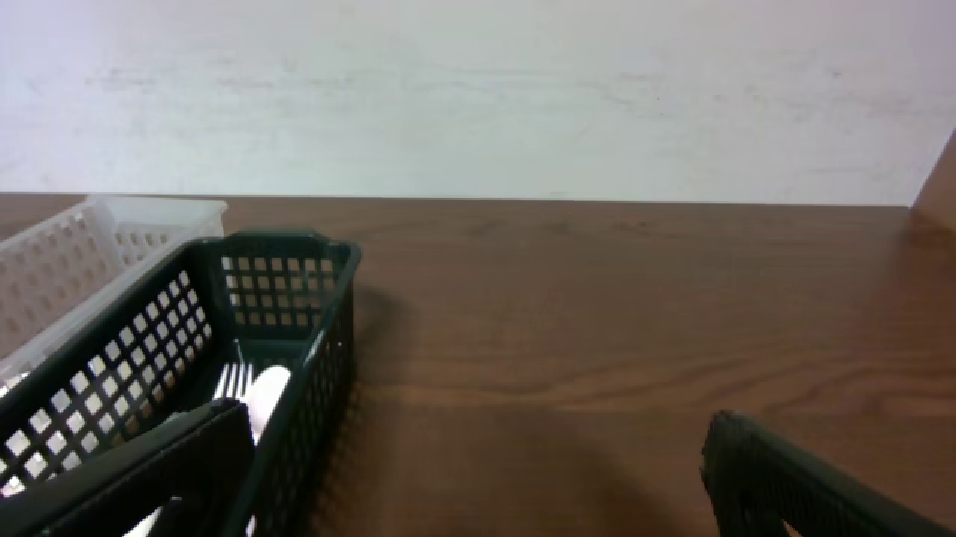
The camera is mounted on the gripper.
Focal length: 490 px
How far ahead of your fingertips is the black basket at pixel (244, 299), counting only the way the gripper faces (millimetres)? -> ~238 mm
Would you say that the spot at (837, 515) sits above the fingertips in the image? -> no
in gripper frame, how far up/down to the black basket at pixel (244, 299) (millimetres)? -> 97 mm down
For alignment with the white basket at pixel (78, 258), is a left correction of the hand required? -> yes
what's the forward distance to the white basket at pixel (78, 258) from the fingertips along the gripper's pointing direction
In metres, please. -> ~0.256 m
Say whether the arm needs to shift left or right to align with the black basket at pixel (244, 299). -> left
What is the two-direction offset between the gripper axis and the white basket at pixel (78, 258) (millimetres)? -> 298 mm left, 73 mm down
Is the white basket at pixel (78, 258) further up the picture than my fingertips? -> yes
